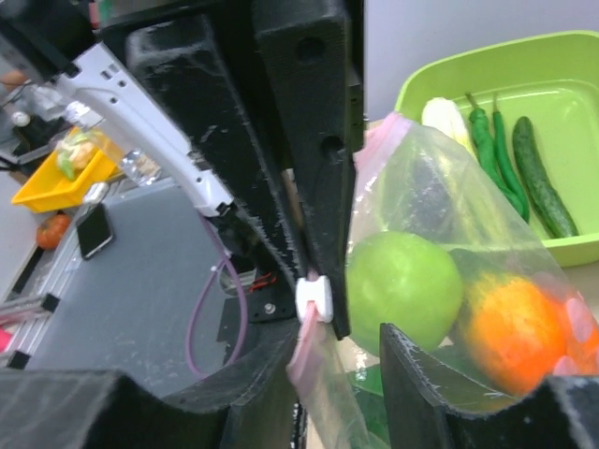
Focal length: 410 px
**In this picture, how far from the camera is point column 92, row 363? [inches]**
Roughly 25.5 in.

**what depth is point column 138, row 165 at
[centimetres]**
Roughly 92.1 cm.

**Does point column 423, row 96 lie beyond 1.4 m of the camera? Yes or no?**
No.

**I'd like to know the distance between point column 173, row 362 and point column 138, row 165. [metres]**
Roughly 0.504 m.

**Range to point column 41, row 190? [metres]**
Roughly 1.228 m.

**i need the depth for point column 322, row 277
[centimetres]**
Roughly 14.7 cm.

